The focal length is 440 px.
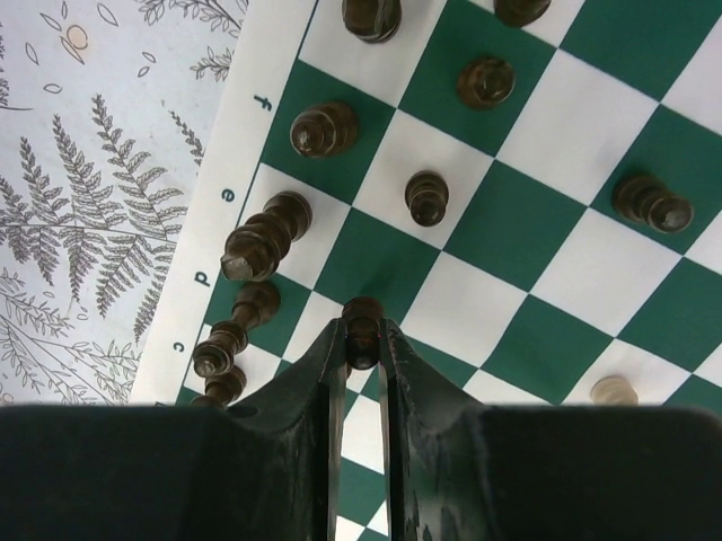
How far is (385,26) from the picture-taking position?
12.8 centimetres

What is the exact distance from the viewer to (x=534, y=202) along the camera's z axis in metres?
0.153

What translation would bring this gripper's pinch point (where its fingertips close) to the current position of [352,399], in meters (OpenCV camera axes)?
(-0.004, 0.035, 0.045)

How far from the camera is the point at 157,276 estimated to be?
0.183 meters

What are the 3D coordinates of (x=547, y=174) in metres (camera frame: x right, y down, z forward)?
(0.062, -0.034, 0.149)

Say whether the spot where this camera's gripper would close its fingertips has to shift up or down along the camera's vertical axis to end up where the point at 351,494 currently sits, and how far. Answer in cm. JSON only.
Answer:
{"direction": "down", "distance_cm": 8.9}

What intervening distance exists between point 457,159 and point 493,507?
13.5 cm

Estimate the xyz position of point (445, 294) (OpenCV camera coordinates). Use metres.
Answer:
(0.031, 0.007, 0.170)

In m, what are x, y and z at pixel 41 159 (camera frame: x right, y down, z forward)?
(-0.126, -0.045, 0.169)

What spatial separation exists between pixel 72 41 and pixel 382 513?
9.38 inches

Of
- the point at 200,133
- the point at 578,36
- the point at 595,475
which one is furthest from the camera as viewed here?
the point at 200,133

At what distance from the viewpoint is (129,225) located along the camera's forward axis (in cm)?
17.6

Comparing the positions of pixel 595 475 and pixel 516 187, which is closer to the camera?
pixel 595 475

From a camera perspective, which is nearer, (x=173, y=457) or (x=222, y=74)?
(x=173, y=457)

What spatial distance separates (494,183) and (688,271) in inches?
3.03

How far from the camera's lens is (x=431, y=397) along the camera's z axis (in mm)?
83

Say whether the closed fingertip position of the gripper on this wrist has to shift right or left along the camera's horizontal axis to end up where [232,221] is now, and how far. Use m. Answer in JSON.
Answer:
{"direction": "left", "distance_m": 0.049}

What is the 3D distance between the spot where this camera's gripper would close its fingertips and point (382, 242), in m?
0.036

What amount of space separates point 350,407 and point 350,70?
0.447 ft

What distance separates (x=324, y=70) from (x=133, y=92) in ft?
0.229

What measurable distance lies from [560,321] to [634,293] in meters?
0.028

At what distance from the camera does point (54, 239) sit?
18.2cm

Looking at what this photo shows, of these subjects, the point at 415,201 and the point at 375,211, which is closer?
the point at 415,201

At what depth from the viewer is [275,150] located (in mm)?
157

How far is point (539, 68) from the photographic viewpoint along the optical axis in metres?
0.138

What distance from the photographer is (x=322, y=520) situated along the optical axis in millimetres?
75

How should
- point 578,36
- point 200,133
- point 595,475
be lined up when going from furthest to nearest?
point 200,133 → point 578,36 → point 595,475
